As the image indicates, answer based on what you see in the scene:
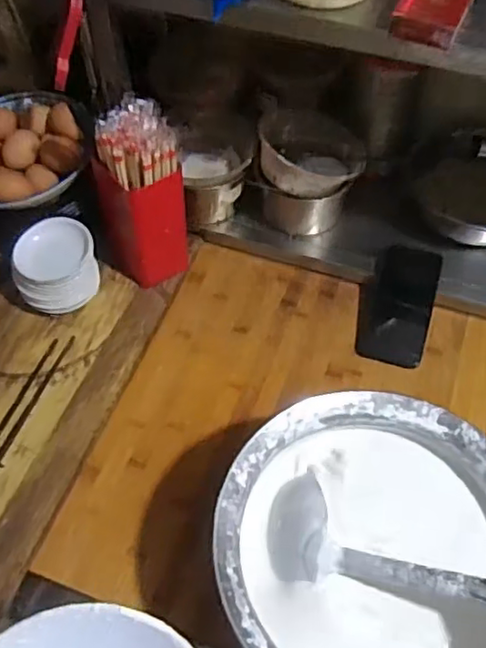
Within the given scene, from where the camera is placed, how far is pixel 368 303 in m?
0.808

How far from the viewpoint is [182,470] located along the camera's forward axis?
678 millimetres

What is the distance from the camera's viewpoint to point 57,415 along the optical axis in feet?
2.323

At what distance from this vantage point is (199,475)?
67.3 centimetres

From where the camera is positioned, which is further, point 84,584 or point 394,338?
point 394,338

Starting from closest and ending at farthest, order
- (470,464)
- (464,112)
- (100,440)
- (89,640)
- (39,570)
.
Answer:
1. (89,640)
2. (470,464)
3. (39,570)
4. (100,440)
5. (464,112)

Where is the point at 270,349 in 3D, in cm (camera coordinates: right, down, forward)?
(3.5, 3.1, 78.9)

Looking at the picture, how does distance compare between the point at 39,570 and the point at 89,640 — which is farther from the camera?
the point at 39,570

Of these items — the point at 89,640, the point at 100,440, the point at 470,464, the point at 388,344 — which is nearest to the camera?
the point at 89,640

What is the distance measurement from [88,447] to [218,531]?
0.774ft

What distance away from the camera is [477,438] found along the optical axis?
561 mm

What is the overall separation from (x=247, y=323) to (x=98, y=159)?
272mm

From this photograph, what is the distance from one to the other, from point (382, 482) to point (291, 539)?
0.104 metres

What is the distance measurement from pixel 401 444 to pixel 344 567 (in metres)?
0.142

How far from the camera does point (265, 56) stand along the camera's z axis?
0.893 m

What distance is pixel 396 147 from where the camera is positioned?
89.0cm

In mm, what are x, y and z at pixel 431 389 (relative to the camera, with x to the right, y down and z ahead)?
(226, 79, 751)

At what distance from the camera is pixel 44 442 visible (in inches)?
27.11

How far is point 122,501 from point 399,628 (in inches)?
12.30

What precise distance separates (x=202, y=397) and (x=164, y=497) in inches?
5.11

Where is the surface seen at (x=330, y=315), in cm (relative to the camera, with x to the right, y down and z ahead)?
(11.4, -1.1, 81.5)

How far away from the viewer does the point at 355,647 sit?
0.497 metres

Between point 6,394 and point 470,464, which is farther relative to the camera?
point 6,394
